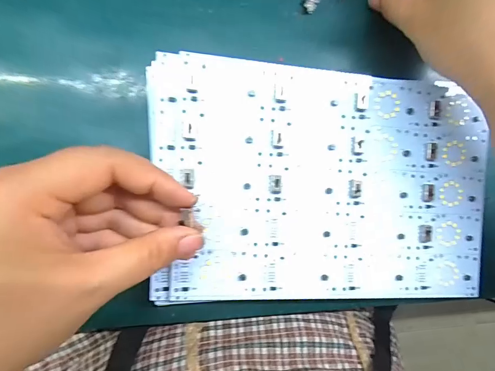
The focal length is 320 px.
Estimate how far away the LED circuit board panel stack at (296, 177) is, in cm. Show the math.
Endpoints: (150, 159), (487, 159)
Physical span ≈ 24.8 cm
Span in the image = 487 - 150 = 337 px
Distance from the camera = focal length * physical span / span in the image = 320 * 24.8 / 337 = 23.5 cm
